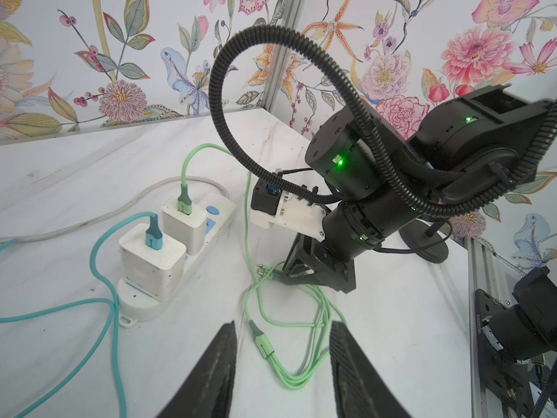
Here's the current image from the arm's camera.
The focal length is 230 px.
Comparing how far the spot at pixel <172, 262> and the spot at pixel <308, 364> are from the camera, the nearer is the spot at pixel <172, 262>.
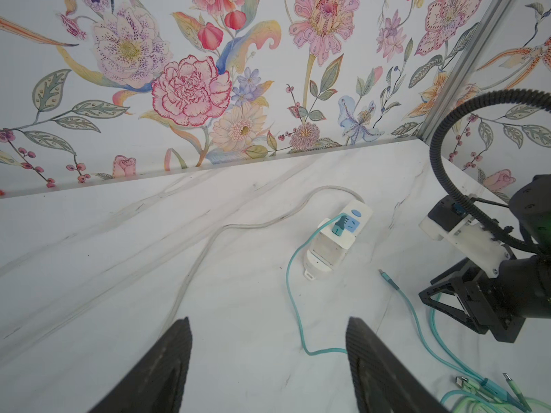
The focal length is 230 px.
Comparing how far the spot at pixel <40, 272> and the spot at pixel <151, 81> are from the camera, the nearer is the spot at pixel <40, 272>.
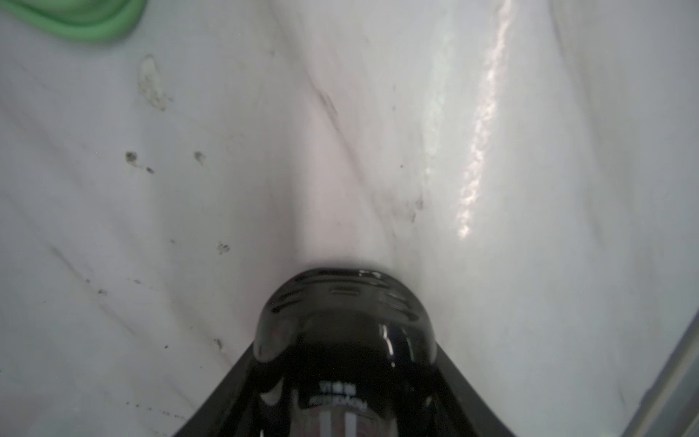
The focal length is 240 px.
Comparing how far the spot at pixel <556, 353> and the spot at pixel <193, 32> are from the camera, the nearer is the spot at pixel <193, 32>.
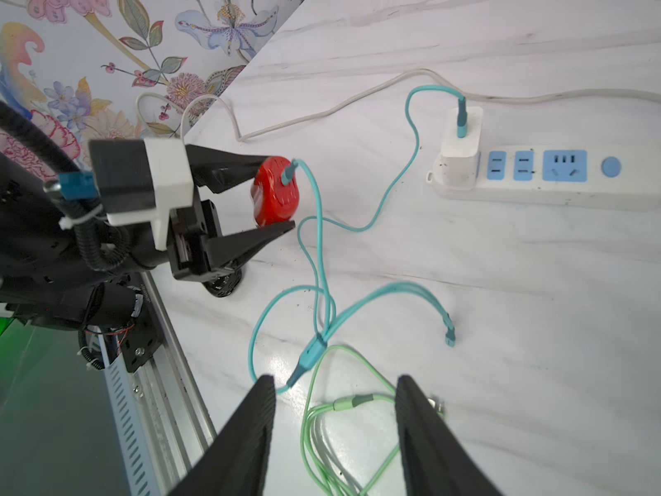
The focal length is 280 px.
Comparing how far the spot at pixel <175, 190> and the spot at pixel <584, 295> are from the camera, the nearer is the spot at pixel <175, 190>.
